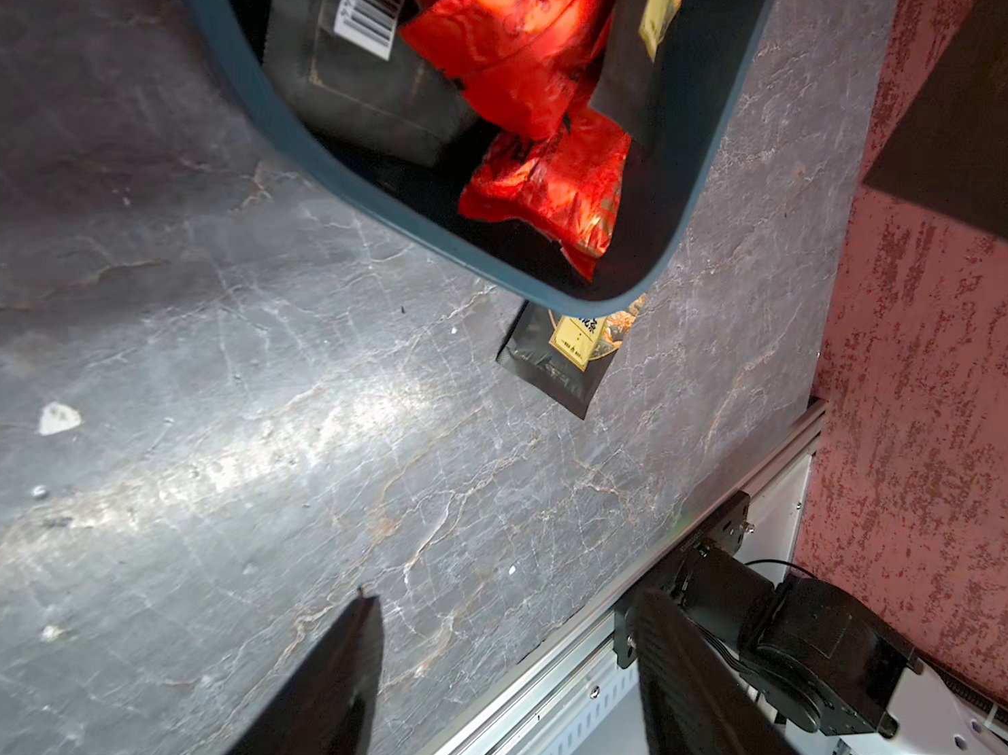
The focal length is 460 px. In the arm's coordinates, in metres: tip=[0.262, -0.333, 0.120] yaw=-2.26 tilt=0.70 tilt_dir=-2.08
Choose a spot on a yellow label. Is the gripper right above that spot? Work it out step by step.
Yellow label: at (575, 336)
Spot straight below the gripper: (328, 421)
Error right in the picture: about 0.126 m
Error up in the picture: about 0.008 m
Picture right, in the arm's axes = (cos(yaw), sin(yaw)) = (cos(-2.26), sin(-2.26)) = (-0.636, -0.772)
Picture up, in the arm's axes = (-sin(yaw), cos(yaw)) = (0.772, -0.636)
Move = error right * picture right + error up * picture up = 0.126 * (-0.636, -0.772) + 0.008 * (0.772, -0.636) = (-0.074, -0.102) m
Goal = tip + move = (0.262, -0.333) + (-0.074, -0.102) = (0.188, -0.435) m
Distance to move = sqrt((-0.074)^2 + (-0.102)^2) = 0.126 m
Lined up (within 0.02 m)? 0.126 >= 0.02, so no
